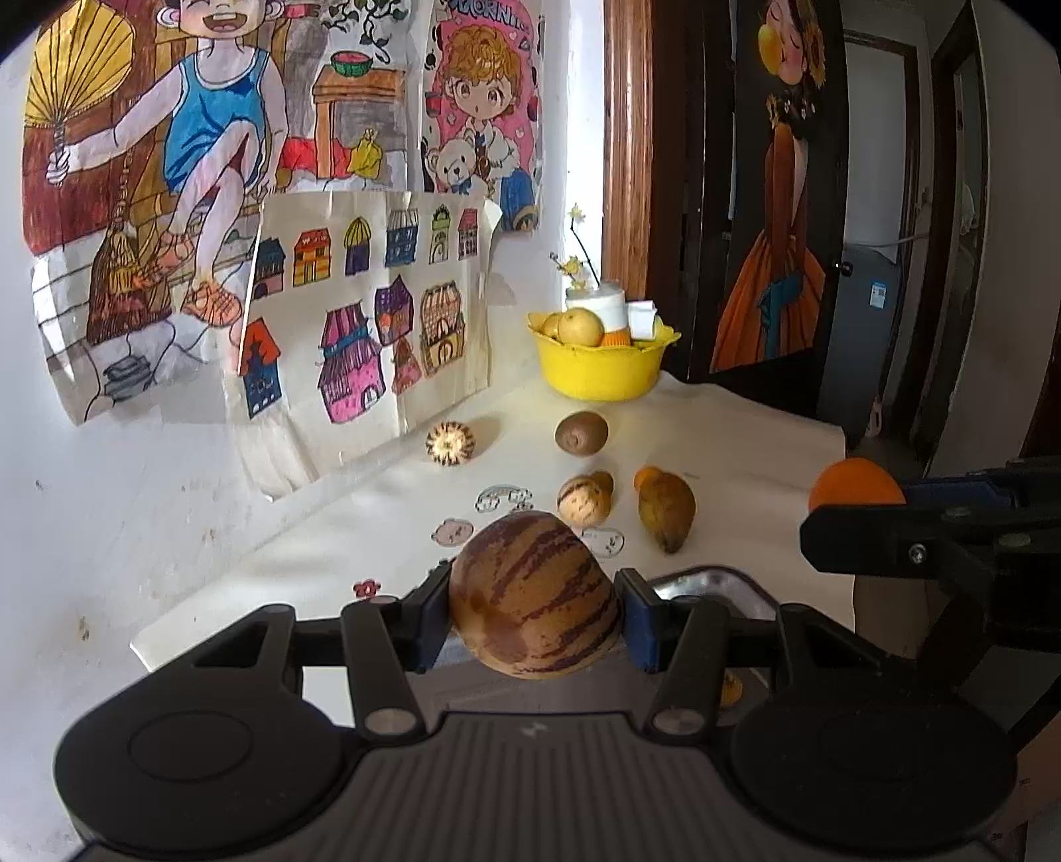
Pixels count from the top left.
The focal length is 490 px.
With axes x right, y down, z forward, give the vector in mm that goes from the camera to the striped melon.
(0, 35, 122)
